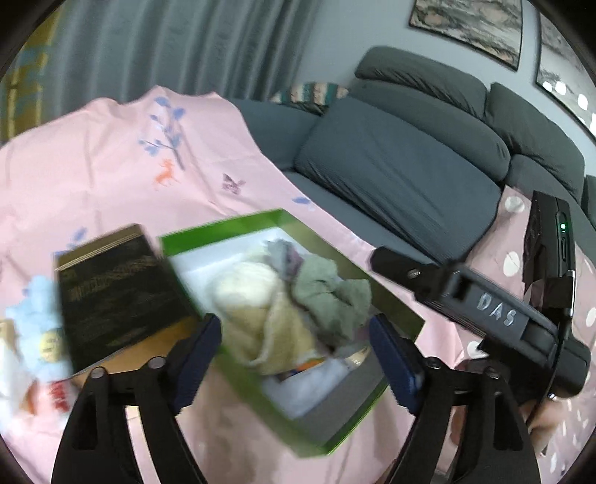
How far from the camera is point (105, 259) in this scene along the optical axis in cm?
16.7

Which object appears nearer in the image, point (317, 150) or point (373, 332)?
point (373, 332)

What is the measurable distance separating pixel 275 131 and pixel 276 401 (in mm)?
778

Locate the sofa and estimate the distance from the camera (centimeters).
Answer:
(402, 179), 59.1 centimeters

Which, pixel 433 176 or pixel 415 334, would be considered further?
pixel 433 176

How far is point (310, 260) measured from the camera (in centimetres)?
22.4

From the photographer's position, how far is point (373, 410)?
0.213 metres

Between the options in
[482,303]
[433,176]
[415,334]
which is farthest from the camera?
[433,176]

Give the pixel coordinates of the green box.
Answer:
[406,317]

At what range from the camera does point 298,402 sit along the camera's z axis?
0.666ft

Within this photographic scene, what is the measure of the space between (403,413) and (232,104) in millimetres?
828

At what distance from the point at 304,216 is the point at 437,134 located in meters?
0.577

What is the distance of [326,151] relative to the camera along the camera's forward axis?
2.289 ft

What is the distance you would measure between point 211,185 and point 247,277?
0.320 meters

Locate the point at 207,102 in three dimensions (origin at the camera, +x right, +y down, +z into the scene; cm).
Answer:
(-26.1, -45.2, 53.6)

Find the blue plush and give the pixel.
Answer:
(34,317)

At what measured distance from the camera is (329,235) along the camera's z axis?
0.496 meters

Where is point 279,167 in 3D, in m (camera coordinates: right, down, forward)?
(-0.059, -0.313, 0.782)

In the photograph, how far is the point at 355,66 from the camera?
2.885 ft

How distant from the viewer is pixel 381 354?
92mm
